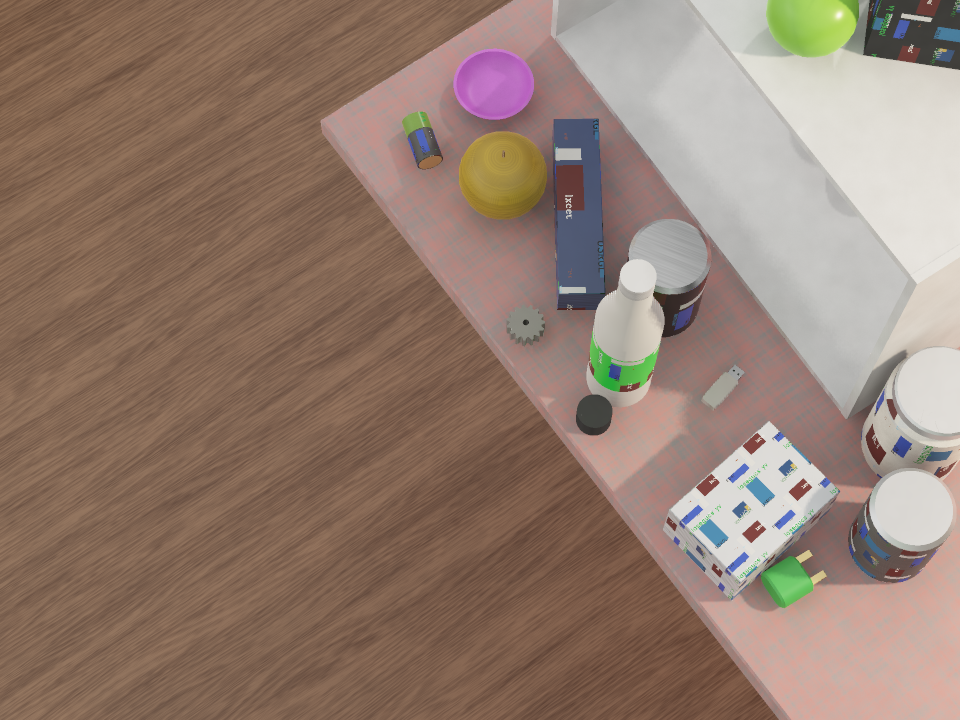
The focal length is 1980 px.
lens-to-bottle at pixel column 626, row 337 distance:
1.69 m.
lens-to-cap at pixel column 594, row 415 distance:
1.80 m.
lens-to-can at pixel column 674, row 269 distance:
1.76 m.
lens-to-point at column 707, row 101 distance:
1.94 m.
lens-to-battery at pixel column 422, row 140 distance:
1.90 m.
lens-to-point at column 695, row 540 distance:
1.72 m.
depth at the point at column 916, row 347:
1.74 m.
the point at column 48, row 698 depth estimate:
2.55 m.
